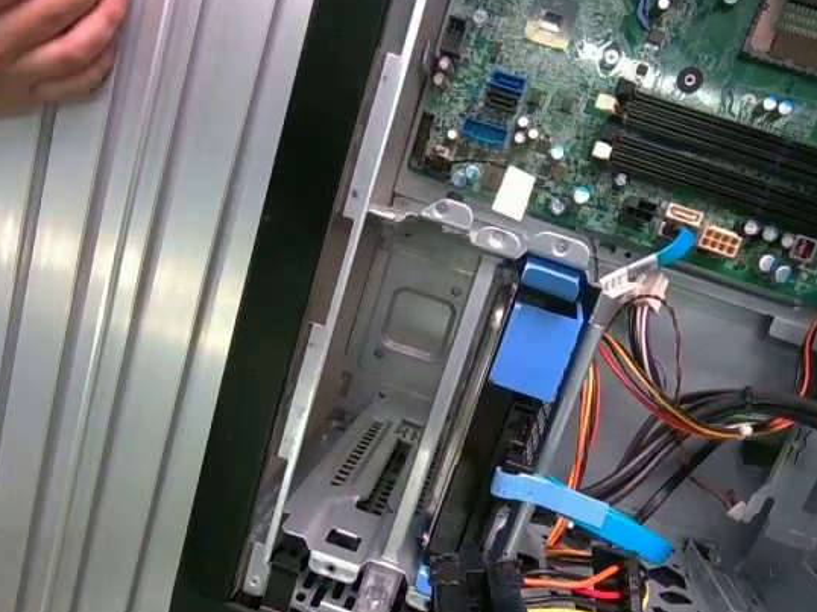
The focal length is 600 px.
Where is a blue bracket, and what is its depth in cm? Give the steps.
Location: (589, 514)
Endpoints: (495, 475), (670, 549)
Size in the image = √((670 - 495)² + (549 - 475)²) = 190 px
Actual size ≈ 6.2 cm
Depth = focal length · actual size / size in the image = 600 · 6.2 / 190 = 19.6 cm
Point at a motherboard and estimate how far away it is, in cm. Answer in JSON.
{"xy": [640, 113], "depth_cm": 29.0}
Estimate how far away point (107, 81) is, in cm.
34.4
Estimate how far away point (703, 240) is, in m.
0.297
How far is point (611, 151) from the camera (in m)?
0.294
